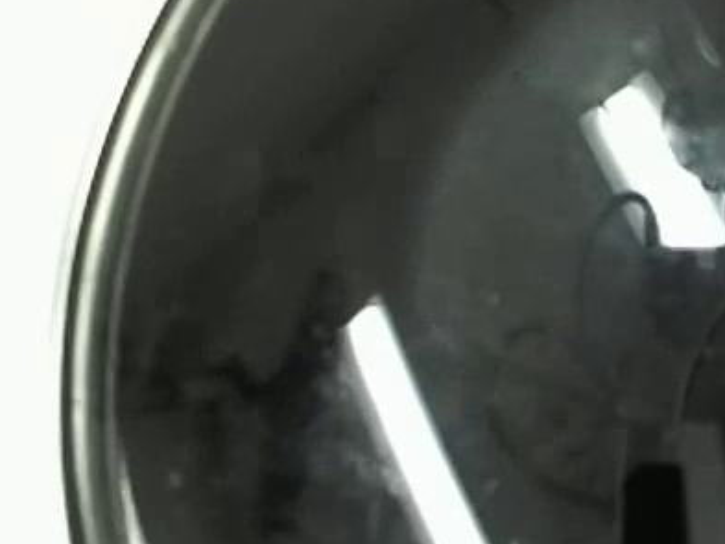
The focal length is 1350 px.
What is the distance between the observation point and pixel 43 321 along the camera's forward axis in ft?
1.215

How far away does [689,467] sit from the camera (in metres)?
0.150

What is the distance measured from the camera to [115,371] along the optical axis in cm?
24.8

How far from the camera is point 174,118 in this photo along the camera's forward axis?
24.2cm

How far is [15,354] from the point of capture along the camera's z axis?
0.373 meters

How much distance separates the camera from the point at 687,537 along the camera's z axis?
13.5 cm

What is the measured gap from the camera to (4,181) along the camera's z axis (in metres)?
0.369
